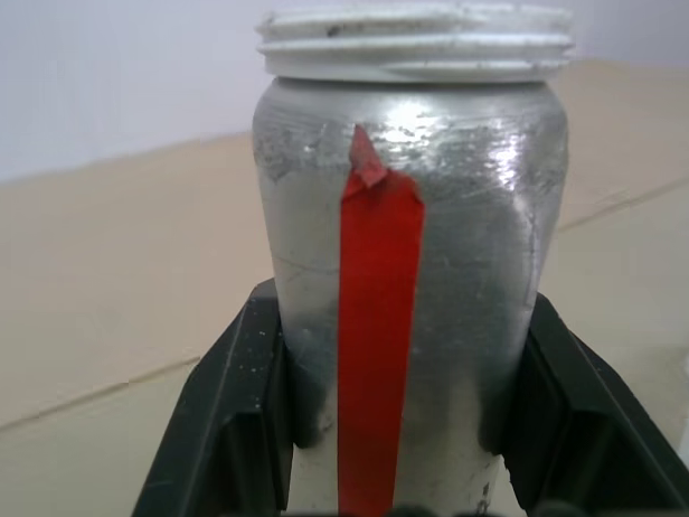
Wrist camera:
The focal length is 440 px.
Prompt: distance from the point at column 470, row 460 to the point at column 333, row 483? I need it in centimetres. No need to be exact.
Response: Close to 2 cm.

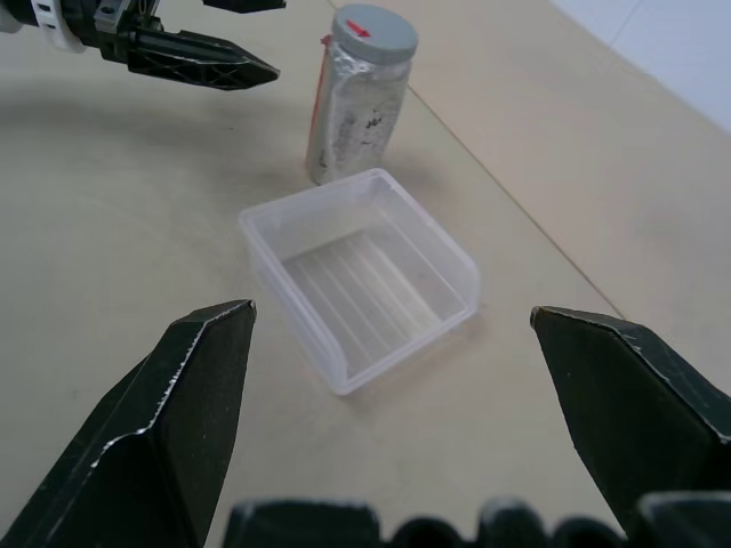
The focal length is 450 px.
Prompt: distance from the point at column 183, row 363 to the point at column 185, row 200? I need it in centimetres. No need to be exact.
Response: Close to 25 cm.

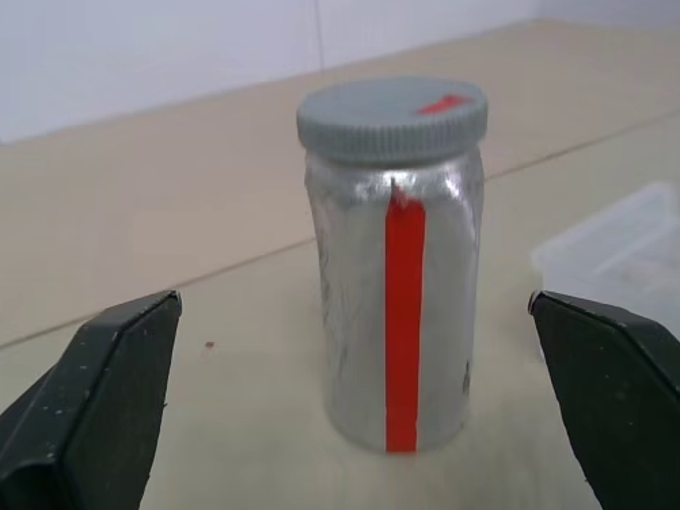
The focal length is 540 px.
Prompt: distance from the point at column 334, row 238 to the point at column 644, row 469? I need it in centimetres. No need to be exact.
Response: Close to 10 cm.

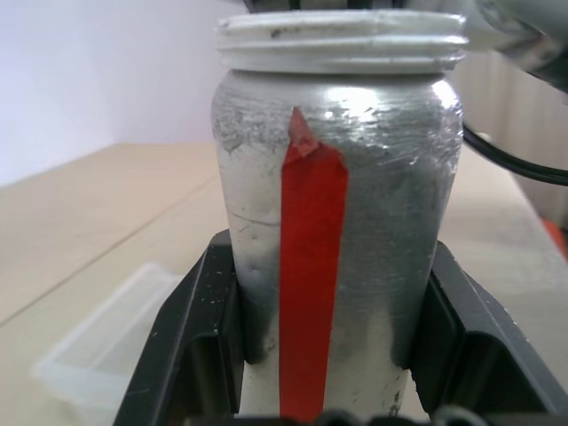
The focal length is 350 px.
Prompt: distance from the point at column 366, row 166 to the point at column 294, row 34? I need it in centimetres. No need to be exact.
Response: Close to 2 cm.

